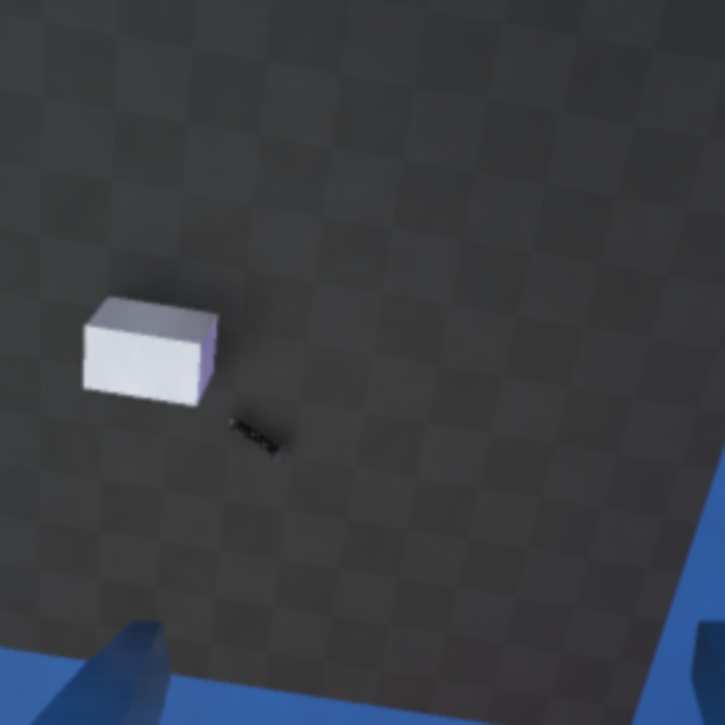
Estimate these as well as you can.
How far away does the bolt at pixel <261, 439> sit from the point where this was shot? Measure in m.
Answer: Around 0.352m.
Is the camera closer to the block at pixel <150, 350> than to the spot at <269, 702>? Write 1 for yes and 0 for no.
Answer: 1
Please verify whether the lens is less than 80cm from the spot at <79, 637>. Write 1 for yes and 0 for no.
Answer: 1
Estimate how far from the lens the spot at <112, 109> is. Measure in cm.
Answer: About 31.5cm from the camera.
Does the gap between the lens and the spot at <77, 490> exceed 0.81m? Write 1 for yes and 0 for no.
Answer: 0
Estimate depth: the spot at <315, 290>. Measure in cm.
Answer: Its depth is about 33.2cm.
